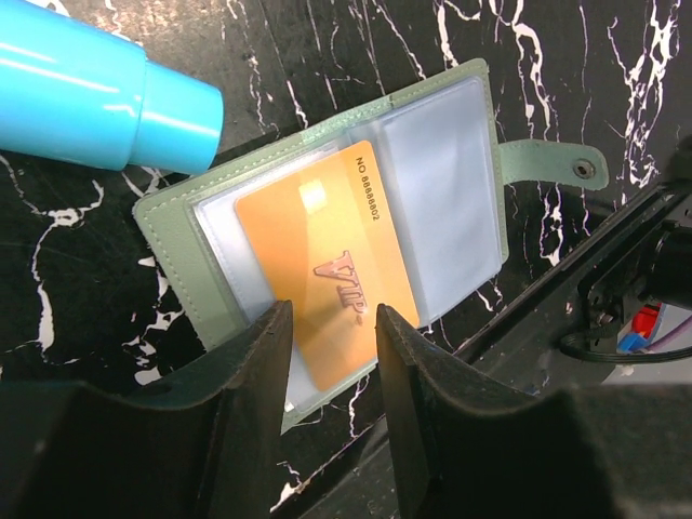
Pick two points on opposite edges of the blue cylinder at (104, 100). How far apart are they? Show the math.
Real size ≈ 3.0 cm
Edges: (91, 166), (117, 36)
Size in the image = sqrt((117 - 91)^2 + (166 - 36)^2) = 133 px
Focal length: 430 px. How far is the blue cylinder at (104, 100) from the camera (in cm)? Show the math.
Depth = focal length * real size / size in the image = 430 * 3.0 / 133 = 9.7 cm
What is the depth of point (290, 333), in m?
0.14
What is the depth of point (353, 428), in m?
0.20
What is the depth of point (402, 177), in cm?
16.6
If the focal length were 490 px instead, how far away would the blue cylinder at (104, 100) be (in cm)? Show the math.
Depth = focal length * real size / size in the image = 490 * 3.0 / 133 = 11.1 cm
